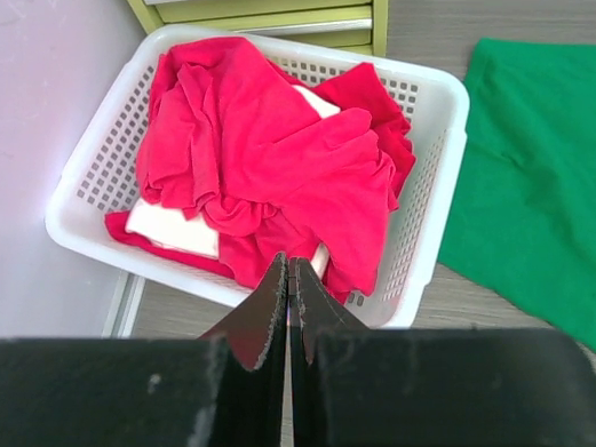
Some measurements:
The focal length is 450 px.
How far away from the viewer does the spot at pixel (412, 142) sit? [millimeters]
475 millimeters.

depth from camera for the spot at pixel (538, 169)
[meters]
0.465 meters.

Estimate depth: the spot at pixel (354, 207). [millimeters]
386 millimeters.

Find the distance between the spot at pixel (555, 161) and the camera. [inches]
18.2 inches.

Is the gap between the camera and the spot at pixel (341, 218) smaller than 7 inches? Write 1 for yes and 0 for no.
0

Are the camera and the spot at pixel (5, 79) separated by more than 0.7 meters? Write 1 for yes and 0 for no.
0

